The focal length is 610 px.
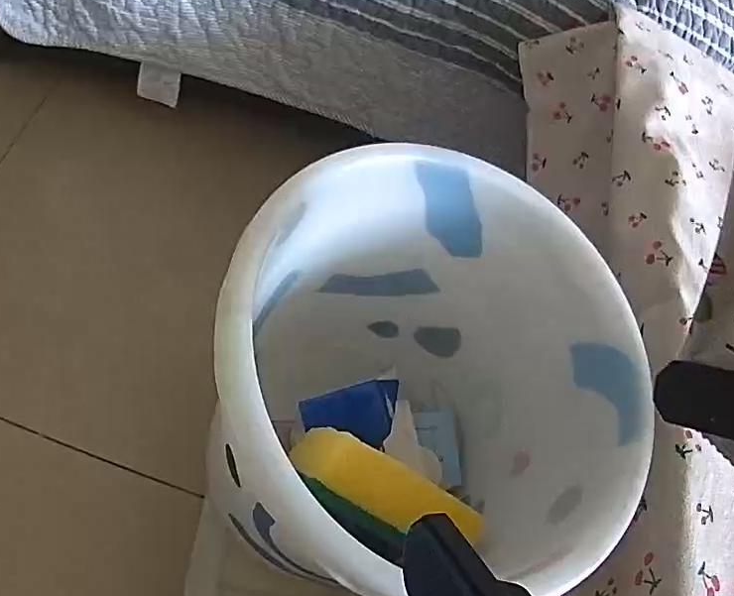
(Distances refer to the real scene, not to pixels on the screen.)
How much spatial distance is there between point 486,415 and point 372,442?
0.076m

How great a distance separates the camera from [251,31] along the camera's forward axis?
487 mm

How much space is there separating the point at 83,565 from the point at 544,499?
0.336m

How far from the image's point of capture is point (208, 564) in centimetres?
30.7

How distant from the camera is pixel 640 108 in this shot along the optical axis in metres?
0.330

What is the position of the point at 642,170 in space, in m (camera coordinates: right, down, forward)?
(0.158, -0.072, 0.313)

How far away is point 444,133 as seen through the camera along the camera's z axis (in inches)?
21.28

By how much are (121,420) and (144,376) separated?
43 mm

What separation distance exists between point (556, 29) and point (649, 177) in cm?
17.5

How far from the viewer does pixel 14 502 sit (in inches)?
15.43

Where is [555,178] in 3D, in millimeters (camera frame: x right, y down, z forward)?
(134, -82, 405)

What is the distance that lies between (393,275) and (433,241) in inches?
1.35

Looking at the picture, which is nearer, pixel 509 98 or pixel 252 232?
pixel 252 232

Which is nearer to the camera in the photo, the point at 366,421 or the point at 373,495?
the point at 373,495

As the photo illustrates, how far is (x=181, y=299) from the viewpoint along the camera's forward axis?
1.700ft

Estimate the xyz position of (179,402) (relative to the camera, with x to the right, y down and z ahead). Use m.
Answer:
(-0.152, 0.085, 0.475)

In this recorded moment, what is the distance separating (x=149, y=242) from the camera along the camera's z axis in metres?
0.536

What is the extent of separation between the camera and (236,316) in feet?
0.612

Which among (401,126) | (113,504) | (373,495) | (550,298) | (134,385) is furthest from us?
(401,126)

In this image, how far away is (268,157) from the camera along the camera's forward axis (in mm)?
625

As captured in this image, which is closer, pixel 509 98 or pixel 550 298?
pixel 550 298

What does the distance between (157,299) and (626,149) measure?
0.395 meters

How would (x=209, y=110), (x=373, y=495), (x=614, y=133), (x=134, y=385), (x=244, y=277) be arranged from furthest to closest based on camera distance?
(x=209, y=110), (x=134, y=385), (x=614, y=133), (x=373, y=495), (x=244, y=277)
